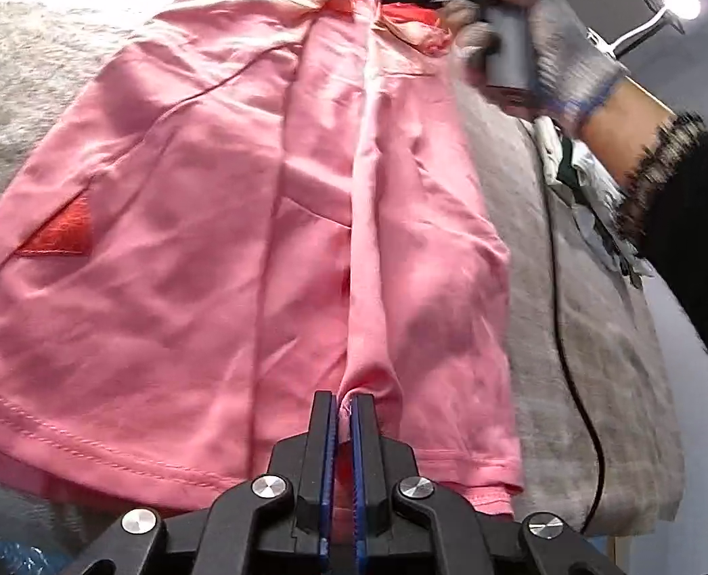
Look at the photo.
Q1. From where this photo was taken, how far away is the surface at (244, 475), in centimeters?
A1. 10.6

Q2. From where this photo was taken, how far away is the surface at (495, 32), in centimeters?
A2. 23.0

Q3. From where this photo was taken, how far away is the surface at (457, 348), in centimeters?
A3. 19.1

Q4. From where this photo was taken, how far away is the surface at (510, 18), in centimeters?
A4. 22.3

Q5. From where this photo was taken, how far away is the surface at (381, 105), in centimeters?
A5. 25.3

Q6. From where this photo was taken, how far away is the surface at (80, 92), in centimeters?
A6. 14.0

